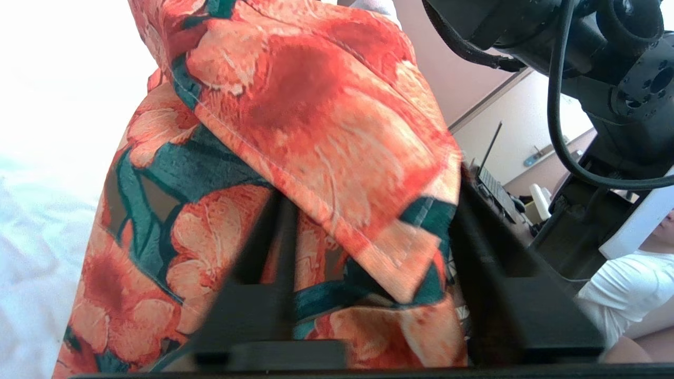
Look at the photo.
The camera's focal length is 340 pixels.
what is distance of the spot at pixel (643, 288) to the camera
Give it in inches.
The depth is 37 in.
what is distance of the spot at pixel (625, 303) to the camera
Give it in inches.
The depth is 38 in.
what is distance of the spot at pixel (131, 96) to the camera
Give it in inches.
The depth is 23 in.
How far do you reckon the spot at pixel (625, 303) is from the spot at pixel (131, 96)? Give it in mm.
My estimate is 1320 mm.
